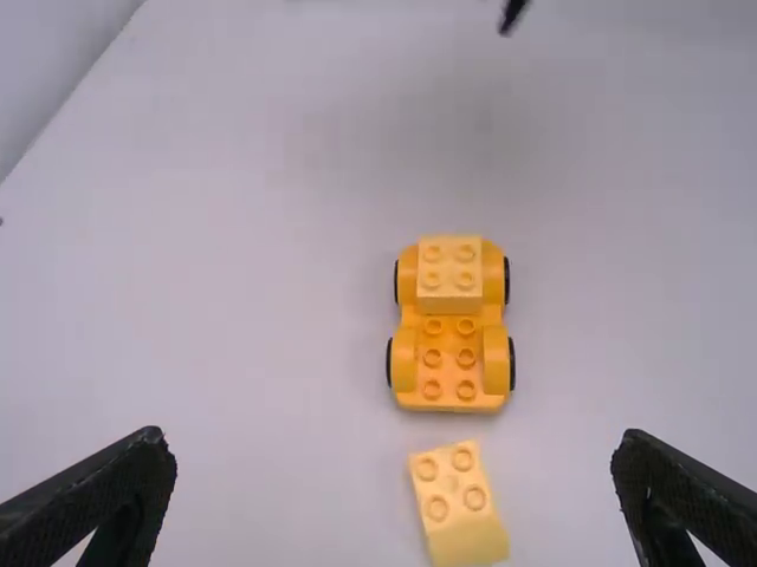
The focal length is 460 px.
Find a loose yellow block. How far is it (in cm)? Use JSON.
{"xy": [459, 502], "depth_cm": 19.2}
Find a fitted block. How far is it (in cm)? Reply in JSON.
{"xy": [450, 274], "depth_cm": 22.8}
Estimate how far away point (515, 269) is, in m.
0.270
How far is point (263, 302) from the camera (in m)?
0.285
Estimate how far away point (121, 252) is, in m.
0.326
